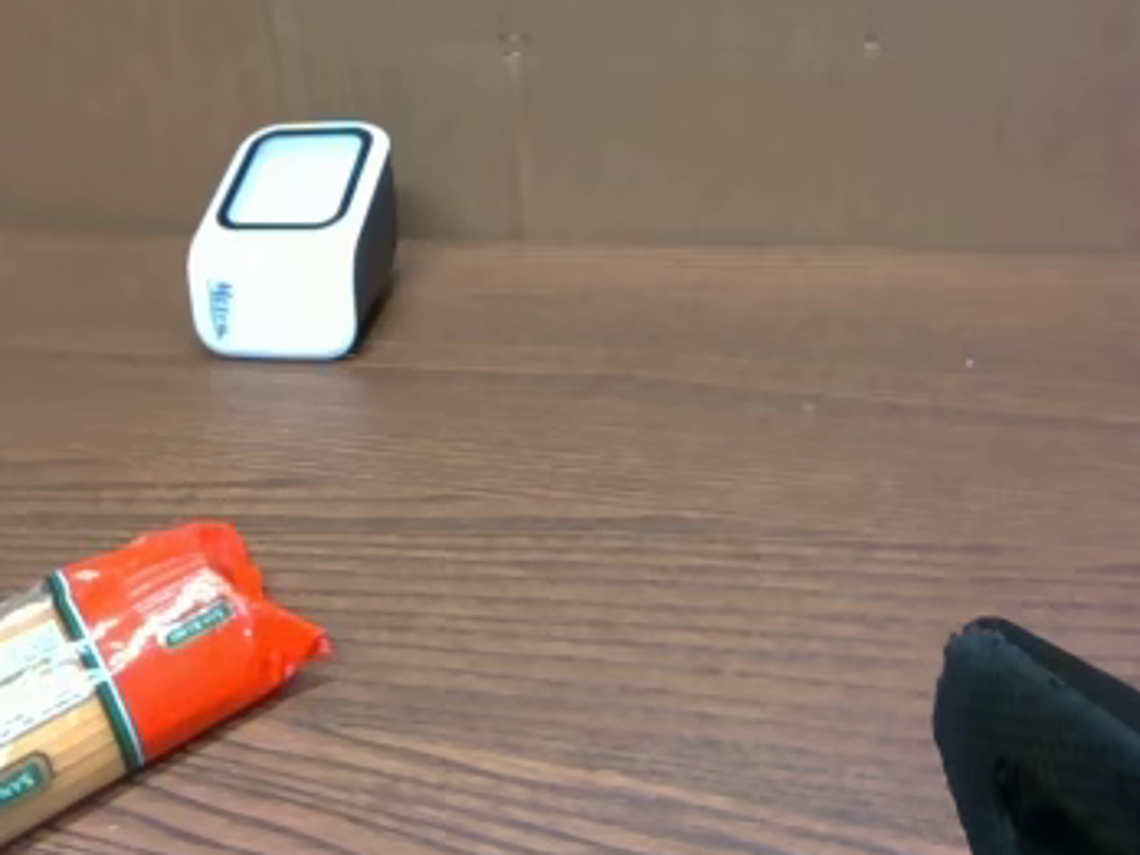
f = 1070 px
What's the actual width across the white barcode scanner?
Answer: 11 cm
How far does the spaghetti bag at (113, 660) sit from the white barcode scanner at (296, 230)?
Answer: 26 cm
